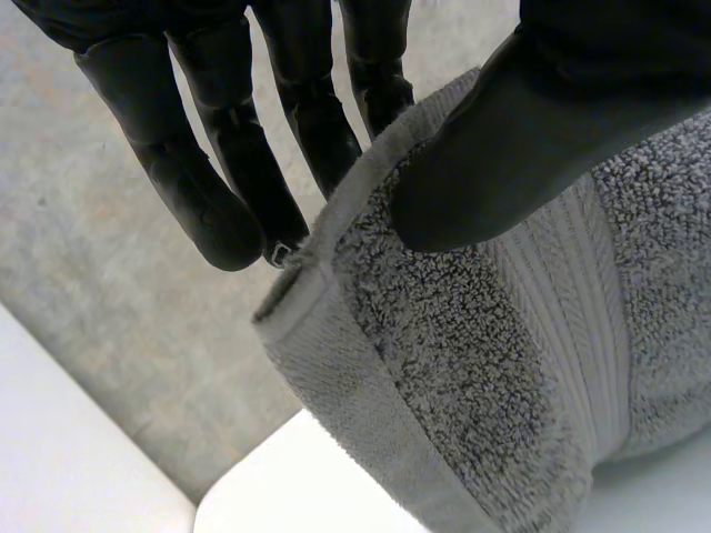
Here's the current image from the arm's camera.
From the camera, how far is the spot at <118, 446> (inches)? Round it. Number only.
23
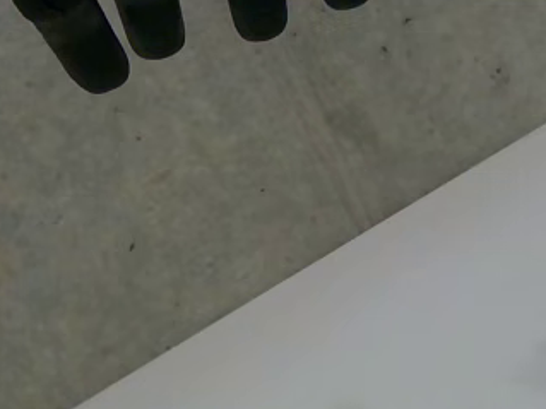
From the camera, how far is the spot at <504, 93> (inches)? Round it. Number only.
28
